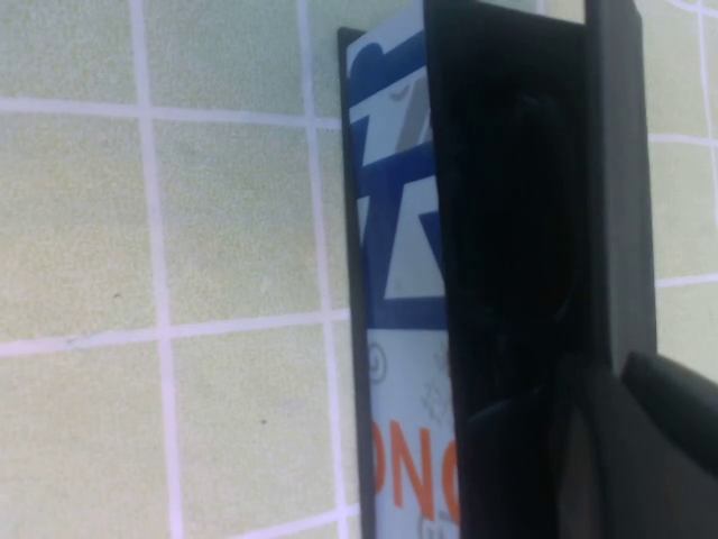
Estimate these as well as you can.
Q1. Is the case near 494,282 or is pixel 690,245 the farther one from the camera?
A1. Pixel 690,245

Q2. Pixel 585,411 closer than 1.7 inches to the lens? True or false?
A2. False

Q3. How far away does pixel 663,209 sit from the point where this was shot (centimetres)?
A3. 24.5 centimetres

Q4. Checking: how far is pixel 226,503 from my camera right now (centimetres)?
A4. 15.1 centimetres

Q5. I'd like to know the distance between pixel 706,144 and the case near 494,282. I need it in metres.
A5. 0.167 metres

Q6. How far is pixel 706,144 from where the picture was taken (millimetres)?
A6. 259 millimetres

